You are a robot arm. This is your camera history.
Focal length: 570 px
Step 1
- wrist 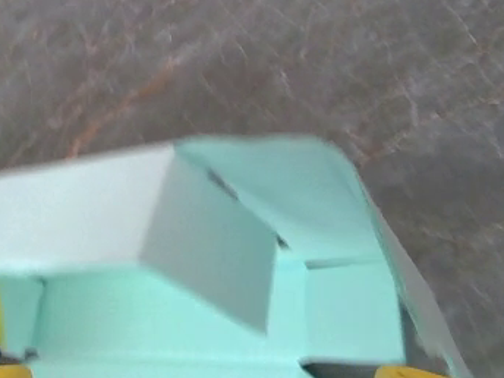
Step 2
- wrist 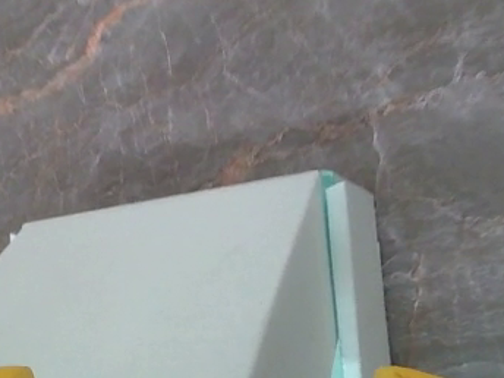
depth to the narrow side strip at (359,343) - 7.0 inches
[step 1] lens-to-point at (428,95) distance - 9.5 inches
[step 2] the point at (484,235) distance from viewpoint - 7.9 inches
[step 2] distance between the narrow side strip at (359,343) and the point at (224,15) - 6.1 inches
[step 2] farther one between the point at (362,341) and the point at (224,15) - the point at (224,15)
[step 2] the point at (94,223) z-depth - 8.9 inches
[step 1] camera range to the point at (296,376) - 9.2 inches
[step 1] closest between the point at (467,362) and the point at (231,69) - the point at (467,362)
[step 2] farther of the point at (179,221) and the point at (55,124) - the point at (55,124)
